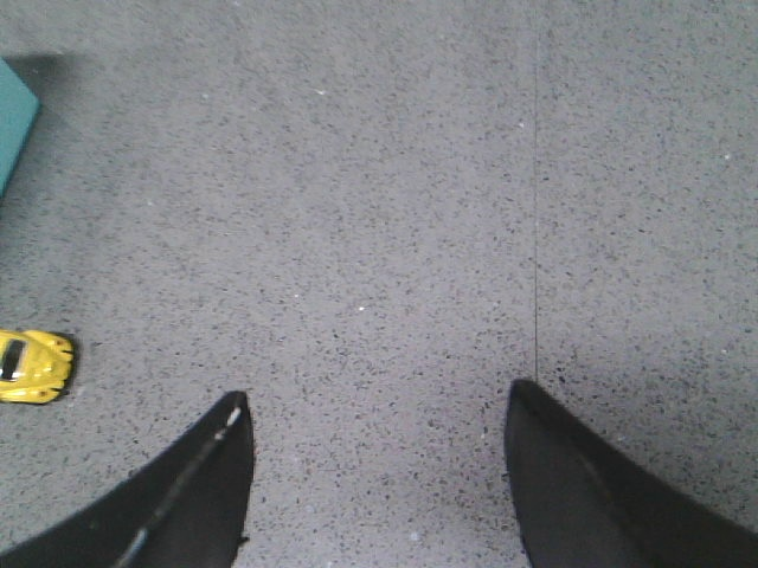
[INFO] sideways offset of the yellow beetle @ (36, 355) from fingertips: 8.4 inches left
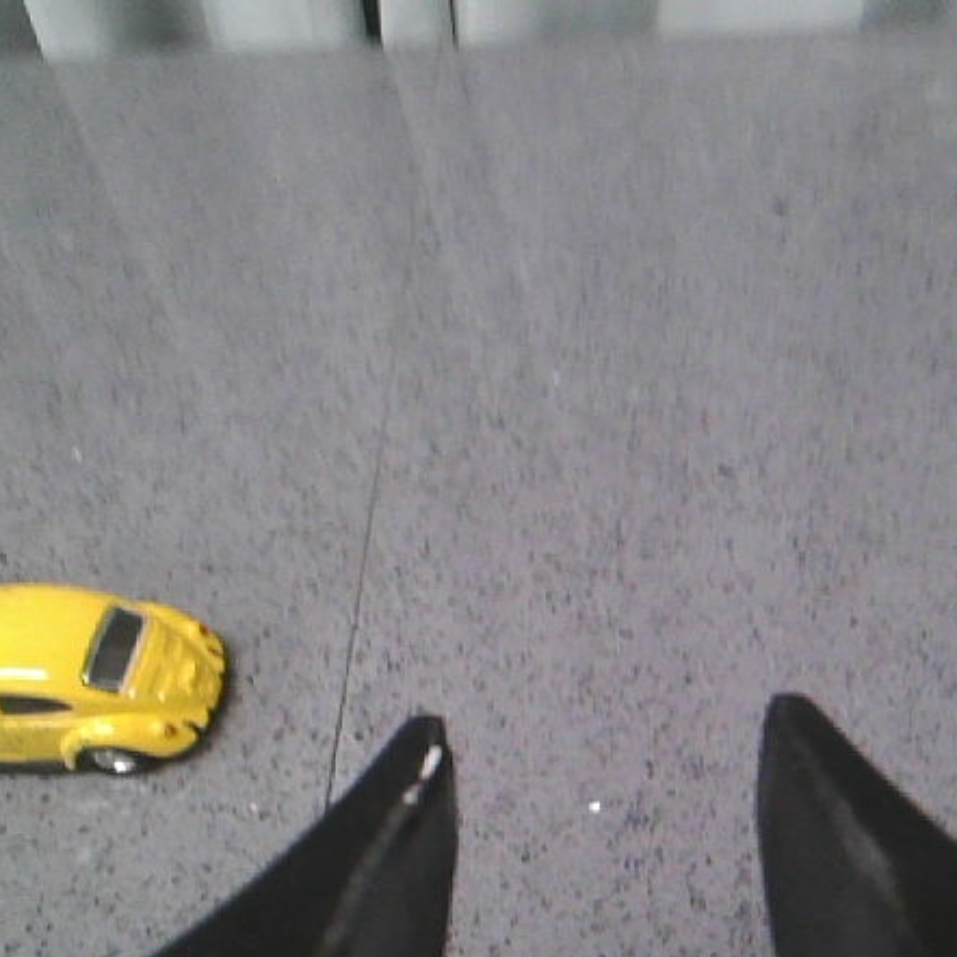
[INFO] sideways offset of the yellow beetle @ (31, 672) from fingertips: 6.0 inches left
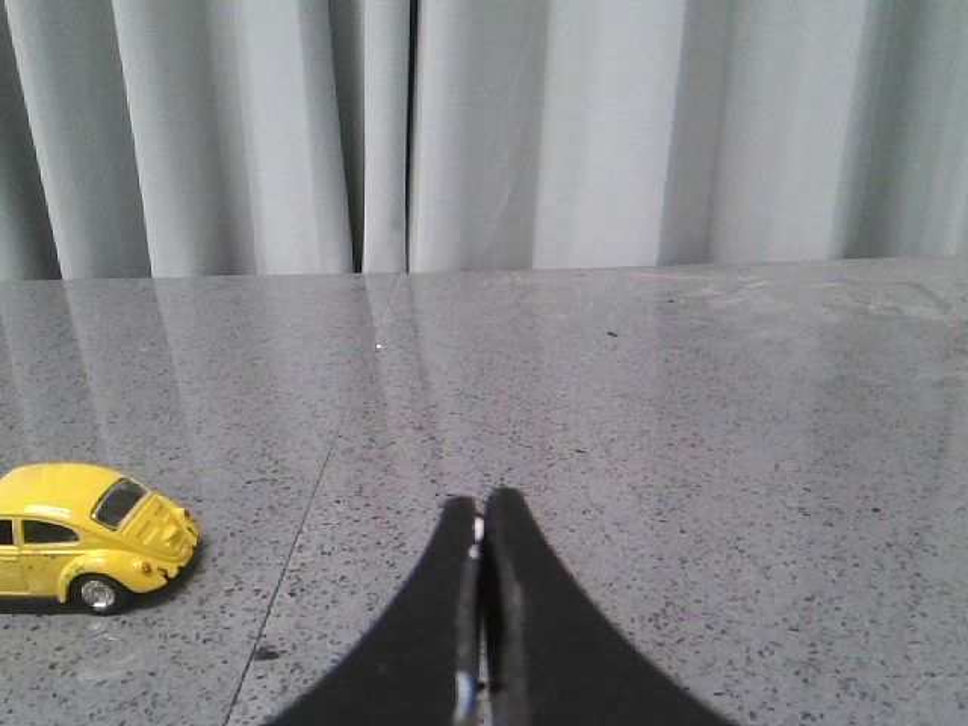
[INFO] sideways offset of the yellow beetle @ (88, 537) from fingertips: 5.4 inches left
